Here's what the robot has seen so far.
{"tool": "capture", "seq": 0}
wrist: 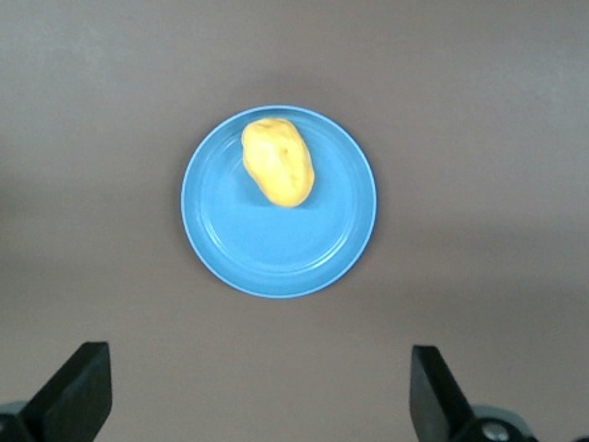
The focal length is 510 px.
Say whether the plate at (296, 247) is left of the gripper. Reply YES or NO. NO
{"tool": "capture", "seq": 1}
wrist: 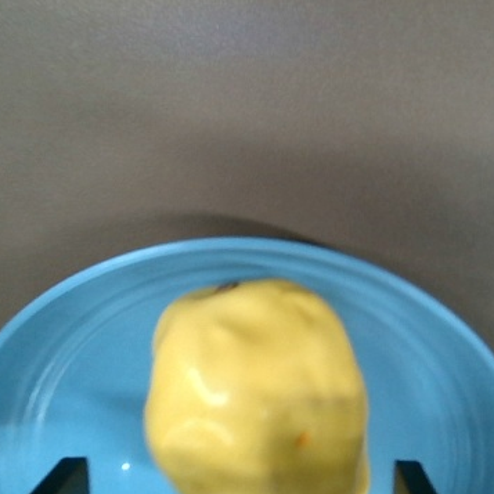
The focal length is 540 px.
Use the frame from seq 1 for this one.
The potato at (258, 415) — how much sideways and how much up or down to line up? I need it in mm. right 5, then up 30
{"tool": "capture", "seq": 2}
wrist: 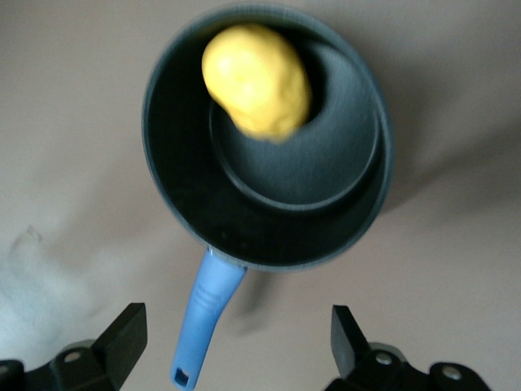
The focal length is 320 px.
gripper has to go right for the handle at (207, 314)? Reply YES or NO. NO
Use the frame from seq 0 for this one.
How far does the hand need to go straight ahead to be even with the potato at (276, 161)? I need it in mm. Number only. 326
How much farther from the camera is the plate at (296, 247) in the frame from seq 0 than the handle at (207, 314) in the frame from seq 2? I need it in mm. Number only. 252
